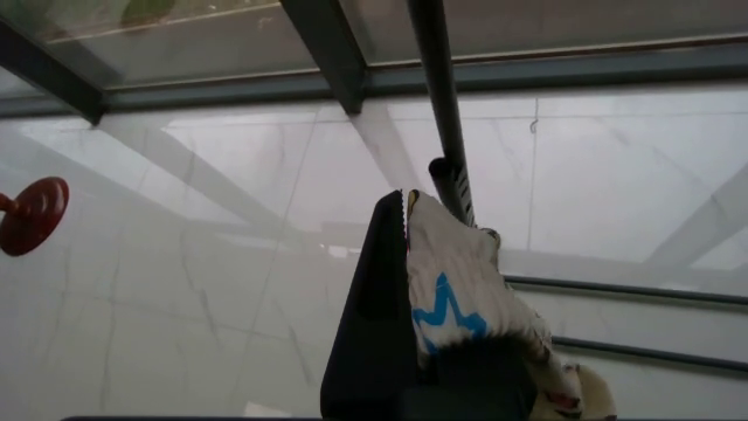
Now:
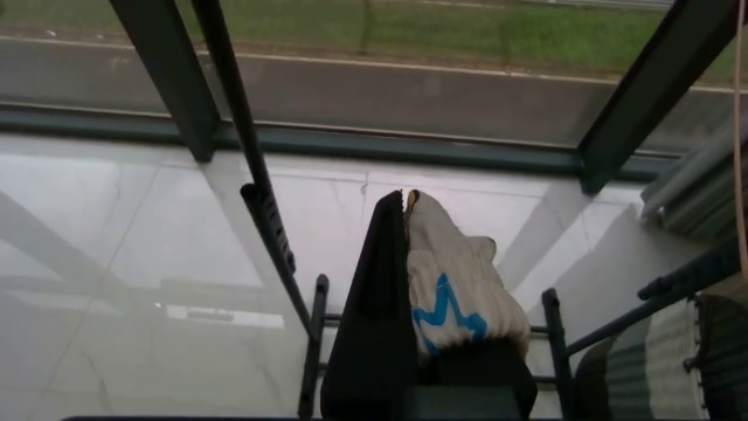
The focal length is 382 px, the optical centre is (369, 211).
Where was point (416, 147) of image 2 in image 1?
[605, 65]
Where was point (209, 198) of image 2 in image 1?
[363, 151]
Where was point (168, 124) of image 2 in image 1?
[318, 79]
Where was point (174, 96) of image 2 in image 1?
[322, 49]
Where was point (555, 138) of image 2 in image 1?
out of view
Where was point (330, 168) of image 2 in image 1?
[490, 106]
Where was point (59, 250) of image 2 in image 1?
[243, 210]
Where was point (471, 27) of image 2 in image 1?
out of view
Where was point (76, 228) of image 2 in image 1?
[254, 189]
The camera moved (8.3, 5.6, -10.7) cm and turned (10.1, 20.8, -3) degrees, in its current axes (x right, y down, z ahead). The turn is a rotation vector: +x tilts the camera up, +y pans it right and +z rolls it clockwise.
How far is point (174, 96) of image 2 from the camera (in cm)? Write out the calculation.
Match in image 1: (322, 49)
Lens distortion: small
Corrected for the turn = (322, 49) rotated by (-10.1, -20.8, 3) degrees = (183, 105)
Parallax in x = 183 - 174 = 9 px, too small to triangulate
Estimated depth ~ 121.5 cm
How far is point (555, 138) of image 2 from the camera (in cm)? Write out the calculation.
Match in image 1: out of view, so can't triangulate
Estimated depth ~ 145.8 cm
